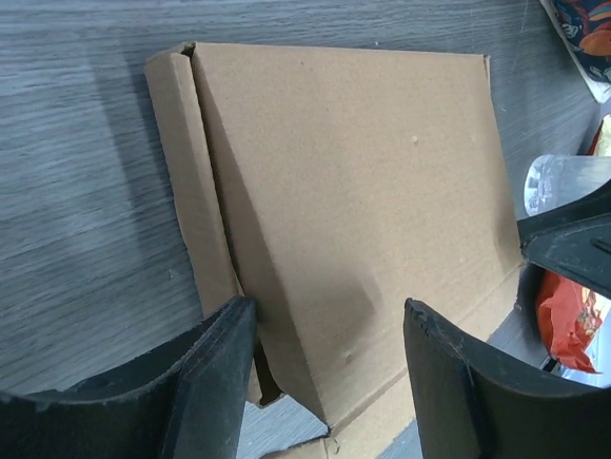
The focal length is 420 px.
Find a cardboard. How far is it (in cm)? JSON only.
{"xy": [340, 179], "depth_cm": 15.6}
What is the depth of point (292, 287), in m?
0.137
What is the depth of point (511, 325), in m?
0.424
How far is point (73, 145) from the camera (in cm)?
13.5
